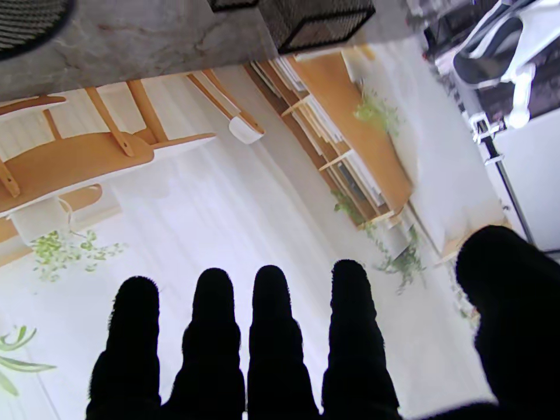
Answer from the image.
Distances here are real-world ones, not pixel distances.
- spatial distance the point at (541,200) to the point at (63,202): 434.9 cm
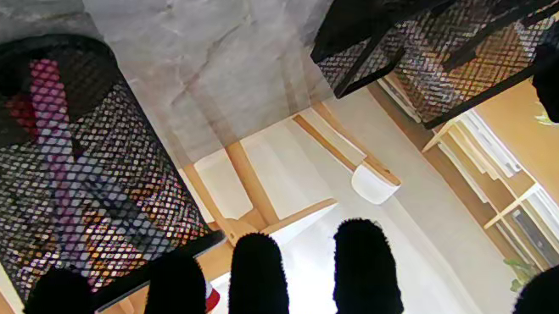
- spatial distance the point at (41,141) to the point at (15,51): 3.3 cm
